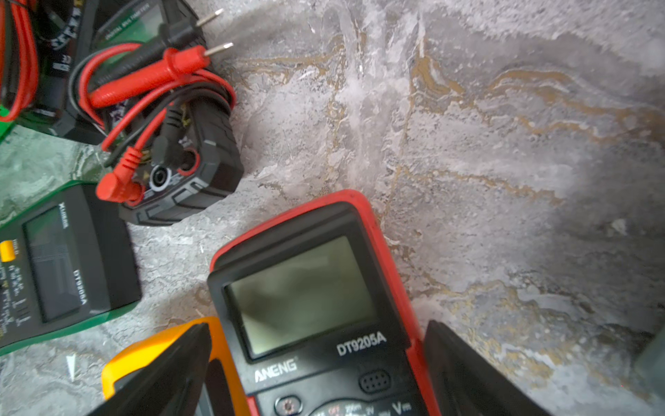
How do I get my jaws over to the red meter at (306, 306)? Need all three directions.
Left by 0.007 metres, up by 0.005 metres and forward by 0.011 metres
